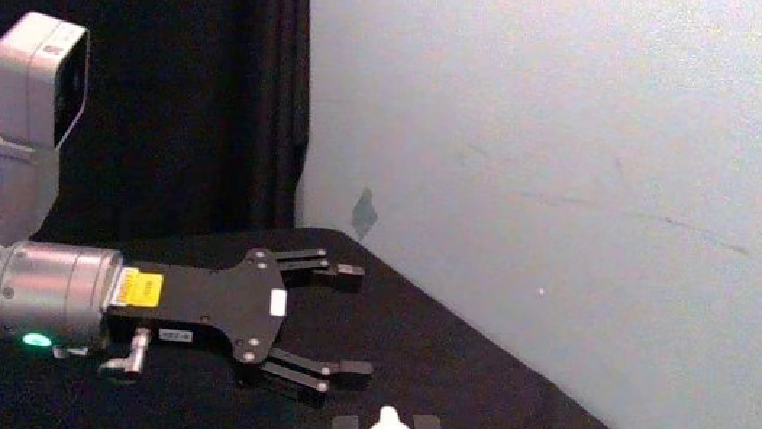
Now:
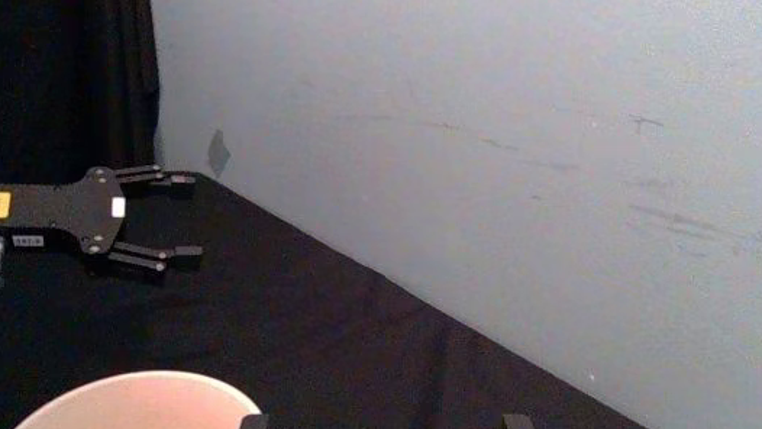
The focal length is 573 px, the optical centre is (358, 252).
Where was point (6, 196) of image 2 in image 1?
[158, 279]
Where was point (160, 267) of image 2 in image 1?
[322, 387]
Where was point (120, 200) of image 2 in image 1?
[281, 294]
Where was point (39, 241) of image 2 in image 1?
[188, 336]
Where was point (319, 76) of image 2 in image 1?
[495, 144]
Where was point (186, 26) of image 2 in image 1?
[343, 80]
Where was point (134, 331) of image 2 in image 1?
[271, 428]
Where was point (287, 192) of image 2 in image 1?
[441, 266]
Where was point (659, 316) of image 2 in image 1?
out of view
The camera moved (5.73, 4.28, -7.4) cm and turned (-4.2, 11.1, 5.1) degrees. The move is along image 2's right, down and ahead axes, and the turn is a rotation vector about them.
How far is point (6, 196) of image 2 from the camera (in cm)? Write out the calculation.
In image 1: (158, 279)
Lens distortion: small
Without the rotation = (158, 279) rotated by (4.2, -11.1, -5.1) degrees = (25, 262)
Disparity in y = 262 − 196 = 66 px
Pixels from centre = 262 − 252 = 10 px
Depth = (focal length × move down − pixels from centre × move ahead) / disparity = (573 × 4.28 − 10 × (-7.4)) / 66 = (2452.44 − (-74)) / 66 = 2526.44 / 66 = 38.3 cm
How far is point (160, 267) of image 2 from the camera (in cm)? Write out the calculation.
In image 1: (322, 387)
Lens distortion: small
Without the rotation = (322, 387) rotated by (4.2, -11.1, -5.1) degrees = (220, 354)
Disparity in y = 354 − 267 = 87 px
Pixels from centre = 354 − 252 = 102 px
Depth = (focal length × move down − pixels from centre × move ahead) / disparity = (573 × 4.28 − 102 × (-7.4)) / 87 = (2452.44 − (-754.8)) / 87 = 3207.24 / 87 = 36.9 cm
